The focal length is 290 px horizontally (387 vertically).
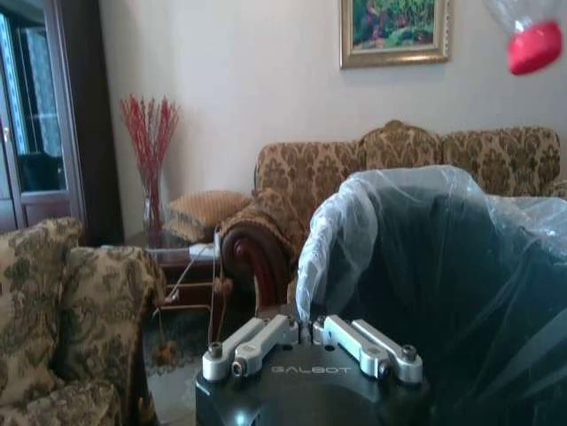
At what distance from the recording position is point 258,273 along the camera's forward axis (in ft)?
4.477

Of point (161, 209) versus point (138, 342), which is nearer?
point (138, 342)

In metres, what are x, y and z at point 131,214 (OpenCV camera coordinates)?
(-1.213, -0.009, 2.266)

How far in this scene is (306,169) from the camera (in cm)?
190.8

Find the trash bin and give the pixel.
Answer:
[416, 257]

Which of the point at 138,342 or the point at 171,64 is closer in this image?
the point at 138,342

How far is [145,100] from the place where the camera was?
7.167ft

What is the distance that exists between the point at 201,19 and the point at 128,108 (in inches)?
28.36

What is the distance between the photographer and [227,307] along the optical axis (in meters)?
1.451

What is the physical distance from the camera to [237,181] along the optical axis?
2.231 meters

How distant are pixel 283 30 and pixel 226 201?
1.059 meters

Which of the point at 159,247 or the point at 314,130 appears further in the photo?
the point at 314,130

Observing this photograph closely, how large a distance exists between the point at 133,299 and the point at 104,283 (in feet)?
0.311

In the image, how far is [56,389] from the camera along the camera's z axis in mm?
742

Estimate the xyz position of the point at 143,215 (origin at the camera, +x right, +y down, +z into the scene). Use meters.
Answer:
(-1.117, -0.004, 2.270)

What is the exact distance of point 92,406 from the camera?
2.297 ft

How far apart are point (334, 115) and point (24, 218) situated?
2.155 meters

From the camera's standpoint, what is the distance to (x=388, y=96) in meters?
2.161
